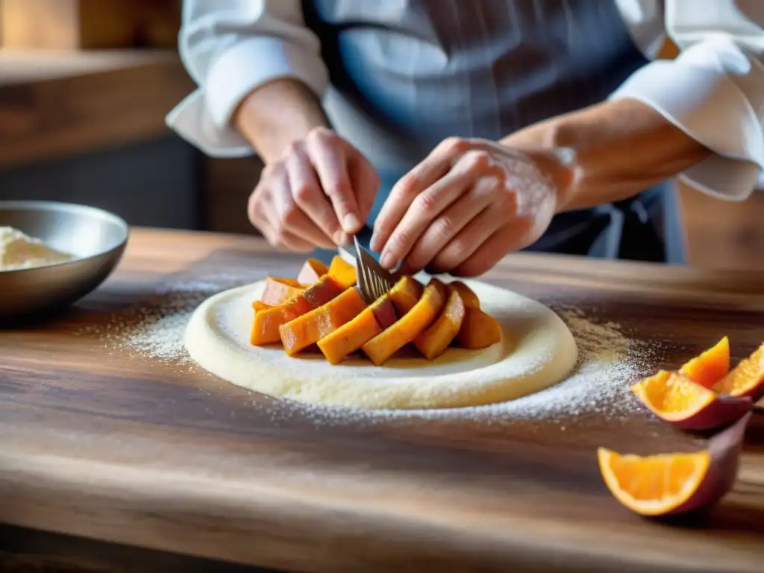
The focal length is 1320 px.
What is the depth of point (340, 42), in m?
1.29
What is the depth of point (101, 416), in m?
0.86
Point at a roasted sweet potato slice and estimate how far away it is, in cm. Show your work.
Location: (292, 310)
Edges: (250, 339), (336, 281)
Span in the image = √((336 − 250)² + (339 − 281)²) = 104 px
Physical span ≈ 7.6 cm
Depth = focal length × physical span / span in the image = 1320 × 7.6 / 104 = 96.5 cm
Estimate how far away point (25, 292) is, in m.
0.98
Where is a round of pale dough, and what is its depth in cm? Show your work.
Location: (396, 378)
Edges: (192, 357), (574, 362)
Span in the image = √((574 − 192)² + (362 − 357)²) = 382 px
Physical span ≈ 26.8 cm
Depth = focal length × physical span / span in the image = 1320 × 26.8 / 382 = 92.6 cm
